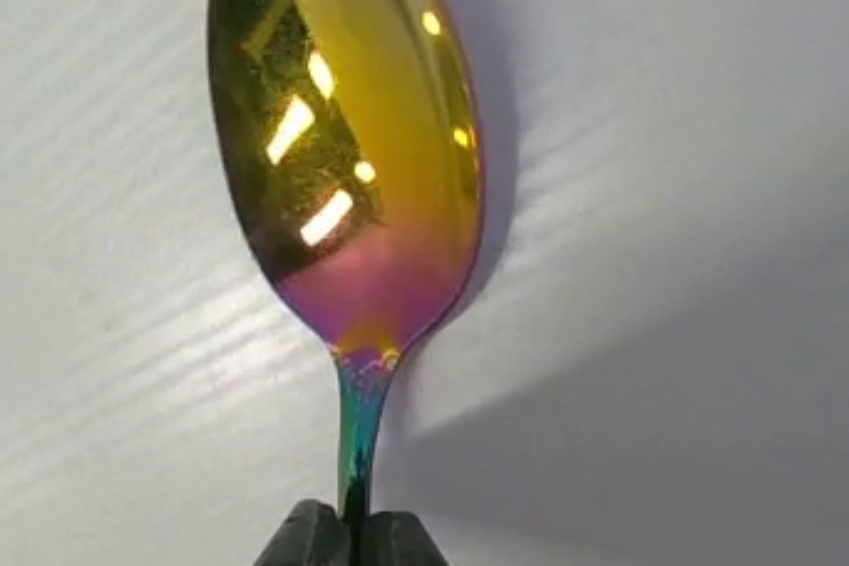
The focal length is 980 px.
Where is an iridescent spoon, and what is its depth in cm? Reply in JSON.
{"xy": [338, 70], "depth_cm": 12.6}
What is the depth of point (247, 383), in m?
0.17
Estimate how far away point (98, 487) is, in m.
0.18
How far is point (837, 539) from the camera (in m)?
0.14
